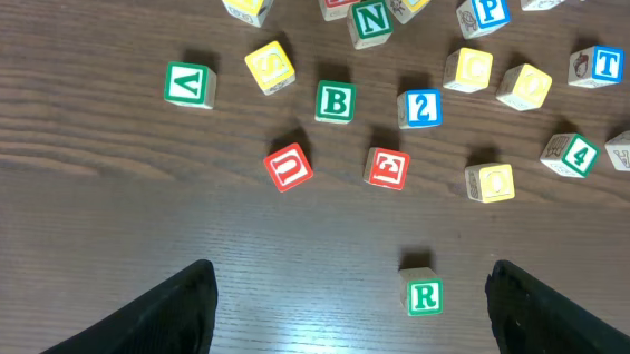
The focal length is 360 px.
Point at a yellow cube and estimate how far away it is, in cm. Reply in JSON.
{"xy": [269, 64], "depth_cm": 28.4}
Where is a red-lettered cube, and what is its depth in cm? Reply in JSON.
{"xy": [286, 164], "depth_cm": 28.6}
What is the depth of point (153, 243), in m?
0.30
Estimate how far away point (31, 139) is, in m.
0.29
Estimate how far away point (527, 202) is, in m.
0.35
